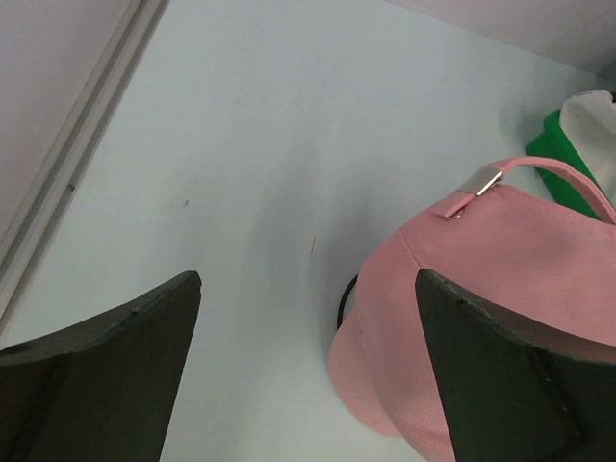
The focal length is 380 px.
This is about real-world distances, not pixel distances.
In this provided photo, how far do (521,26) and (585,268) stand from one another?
0.508 m

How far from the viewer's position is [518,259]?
17.6 centimetres

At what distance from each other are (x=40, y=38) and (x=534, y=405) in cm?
48.3

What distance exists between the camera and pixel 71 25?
1.329 feet

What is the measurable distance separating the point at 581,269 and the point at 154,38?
48.4 centimetres

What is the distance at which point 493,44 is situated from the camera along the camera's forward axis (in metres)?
0.547

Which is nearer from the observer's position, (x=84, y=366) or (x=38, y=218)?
(x=84, y=366)

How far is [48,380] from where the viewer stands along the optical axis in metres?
0.064

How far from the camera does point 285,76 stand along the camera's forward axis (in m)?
0.461

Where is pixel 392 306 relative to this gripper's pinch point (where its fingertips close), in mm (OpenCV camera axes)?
(47, 23, 61)

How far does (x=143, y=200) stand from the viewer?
383 mm

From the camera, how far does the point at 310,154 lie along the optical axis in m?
0.435

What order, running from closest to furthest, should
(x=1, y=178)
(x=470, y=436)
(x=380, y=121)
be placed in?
(x=470, y=436) → (x=1, y=178) → (x=380, y=121)

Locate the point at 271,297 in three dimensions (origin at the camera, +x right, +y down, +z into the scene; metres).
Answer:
(-0.040, 0.064, 0.378)

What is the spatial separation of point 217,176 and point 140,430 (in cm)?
33.4

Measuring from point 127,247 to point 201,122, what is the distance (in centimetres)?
15.9

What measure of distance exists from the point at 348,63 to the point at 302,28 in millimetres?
76

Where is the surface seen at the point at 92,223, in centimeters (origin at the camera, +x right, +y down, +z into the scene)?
(-21.5, -1.0, 36.7)

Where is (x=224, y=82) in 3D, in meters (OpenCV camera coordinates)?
(-0.102, -0.179, 0.443)

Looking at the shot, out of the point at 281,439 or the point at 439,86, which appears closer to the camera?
the point at 281,439

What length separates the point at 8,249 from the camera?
37.0 cm

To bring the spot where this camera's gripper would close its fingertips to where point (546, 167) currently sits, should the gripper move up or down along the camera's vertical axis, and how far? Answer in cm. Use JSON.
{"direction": "up", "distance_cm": 5.6}

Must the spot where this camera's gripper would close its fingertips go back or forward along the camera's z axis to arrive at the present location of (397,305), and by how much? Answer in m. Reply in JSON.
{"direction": "forward", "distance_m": 0.059}

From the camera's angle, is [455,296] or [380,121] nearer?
[455,296]

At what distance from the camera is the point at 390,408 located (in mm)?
206

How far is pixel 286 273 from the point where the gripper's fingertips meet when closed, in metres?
0.241

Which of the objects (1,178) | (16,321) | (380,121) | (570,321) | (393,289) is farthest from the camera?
(380,121)
